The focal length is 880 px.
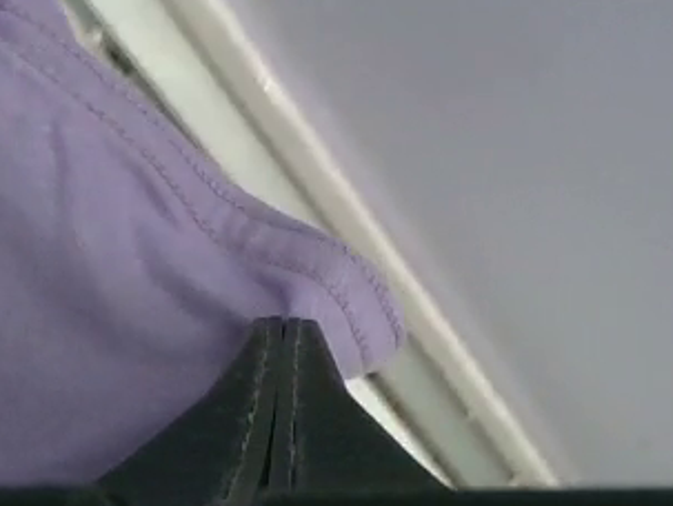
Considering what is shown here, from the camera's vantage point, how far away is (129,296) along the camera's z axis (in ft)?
0.579

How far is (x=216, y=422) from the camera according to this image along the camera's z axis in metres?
0.099

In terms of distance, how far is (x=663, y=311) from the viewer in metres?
0.222

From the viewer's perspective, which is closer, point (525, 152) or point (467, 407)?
point (525, 152)

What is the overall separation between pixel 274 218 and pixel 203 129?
0.091 feet

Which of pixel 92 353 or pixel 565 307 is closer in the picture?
pixel 92 353

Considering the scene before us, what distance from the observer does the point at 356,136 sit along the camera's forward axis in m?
0.222

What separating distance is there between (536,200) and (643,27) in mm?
55

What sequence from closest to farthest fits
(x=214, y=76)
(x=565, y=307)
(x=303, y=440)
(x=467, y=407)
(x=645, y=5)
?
(x=303, y=440)
(x=645, y=5)
(x=214, y=76)
(x=565, y=307)
(x=467, y=407)

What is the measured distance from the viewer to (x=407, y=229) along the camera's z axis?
0.789 ft

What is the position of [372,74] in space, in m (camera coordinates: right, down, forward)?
(0.008, -0.042, 0.205)

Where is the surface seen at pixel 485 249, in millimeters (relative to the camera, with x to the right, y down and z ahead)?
(39, -1, 232)

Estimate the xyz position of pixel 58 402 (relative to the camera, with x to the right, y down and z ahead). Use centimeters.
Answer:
(-5.5, 2.9, 17.1)

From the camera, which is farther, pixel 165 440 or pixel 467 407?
pixel 467 407

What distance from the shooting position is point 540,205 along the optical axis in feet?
0.700

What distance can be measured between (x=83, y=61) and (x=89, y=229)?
1.35 inches

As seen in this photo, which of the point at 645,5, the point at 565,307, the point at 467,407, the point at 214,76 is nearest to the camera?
the point at 645,5

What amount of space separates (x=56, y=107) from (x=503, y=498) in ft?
0.504

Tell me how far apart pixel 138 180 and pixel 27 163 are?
2.3 cm

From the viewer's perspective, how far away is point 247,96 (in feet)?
0.678

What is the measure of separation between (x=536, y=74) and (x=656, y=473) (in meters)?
0.149

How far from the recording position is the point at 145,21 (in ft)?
0.611

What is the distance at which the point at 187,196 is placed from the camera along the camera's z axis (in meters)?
0.184
